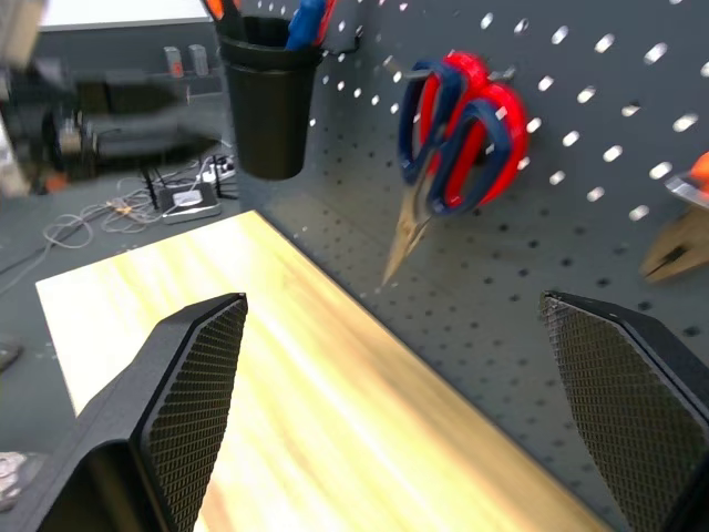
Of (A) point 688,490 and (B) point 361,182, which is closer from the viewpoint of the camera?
(A) point 688,490

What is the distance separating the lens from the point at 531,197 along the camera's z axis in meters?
0.264

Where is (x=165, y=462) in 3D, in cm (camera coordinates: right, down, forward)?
(-2.7, 2.9, 6.3)

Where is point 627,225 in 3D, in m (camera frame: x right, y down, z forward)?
(0.144, -0.021, 0.224)

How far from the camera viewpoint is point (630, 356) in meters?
0.073

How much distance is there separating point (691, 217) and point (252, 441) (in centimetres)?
33.7

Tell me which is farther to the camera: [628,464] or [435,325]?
[435,325]

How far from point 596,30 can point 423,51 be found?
4.49 inches

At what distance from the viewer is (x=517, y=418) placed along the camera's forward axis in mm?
356

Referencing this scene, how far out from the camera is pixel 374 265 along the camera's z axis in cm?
44.5

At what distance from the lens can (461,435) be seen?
1.221 feet

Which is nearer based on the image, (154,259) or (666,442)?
(666,442)

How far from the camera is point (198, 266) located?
55.1 centimetres

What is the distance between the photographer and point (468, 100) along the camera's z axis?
0.763ft

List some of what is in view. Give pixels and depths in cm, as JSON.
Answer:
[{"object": "blue-handled scissors", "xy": [461, 132], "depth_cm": 23.9}]

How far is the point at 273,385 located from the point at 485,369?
0.193 metres

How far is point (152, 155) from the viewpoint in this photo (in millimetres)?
258

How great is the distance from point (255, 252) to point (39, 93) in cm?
36.0
